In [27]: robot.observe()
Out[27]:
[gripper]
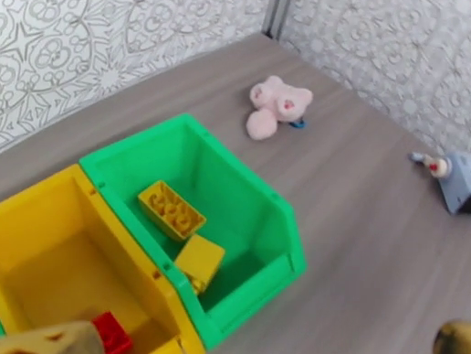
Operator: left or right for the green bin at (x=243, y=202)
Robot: Left
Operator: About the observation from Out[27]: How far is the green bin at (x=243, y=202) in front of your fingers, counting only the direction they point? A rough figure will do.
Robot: 23 centimetres
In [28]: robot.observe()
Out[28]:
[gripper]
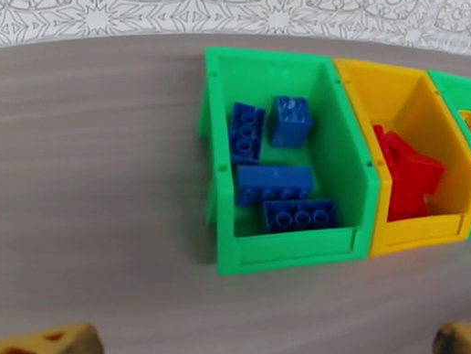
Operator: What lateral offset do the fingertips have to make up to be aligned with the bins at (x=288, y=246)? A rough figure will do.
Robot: 2 centimetres right
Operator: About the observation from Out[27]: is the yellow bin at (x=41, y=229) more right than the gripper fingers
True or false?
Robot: False
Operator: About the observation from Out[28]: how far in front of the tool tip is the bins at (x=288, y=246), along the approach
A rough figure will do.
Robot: 16 centimetres
